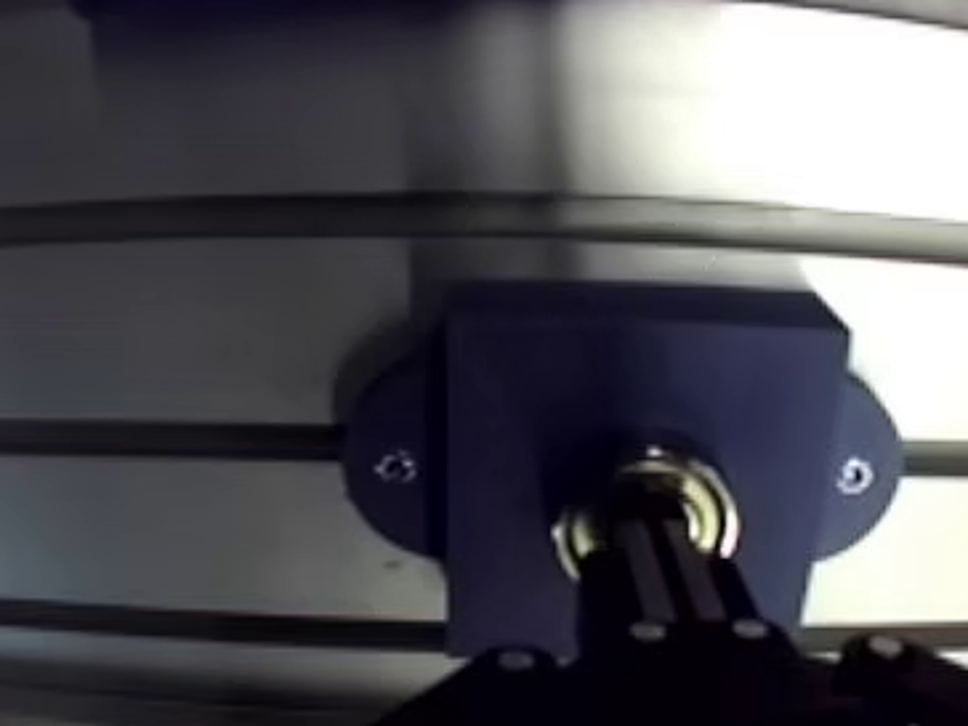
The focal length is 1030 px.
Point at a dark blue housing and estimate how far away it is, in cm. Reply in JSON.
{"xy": [519, 405], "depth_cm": 18.6}
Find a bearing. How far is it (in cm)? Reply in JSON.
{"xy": [684, 487], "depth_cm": 18.1}
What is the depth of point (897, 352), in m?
0.204
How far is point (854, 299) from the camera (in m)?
0.199
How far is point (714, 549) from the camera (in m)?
0.183
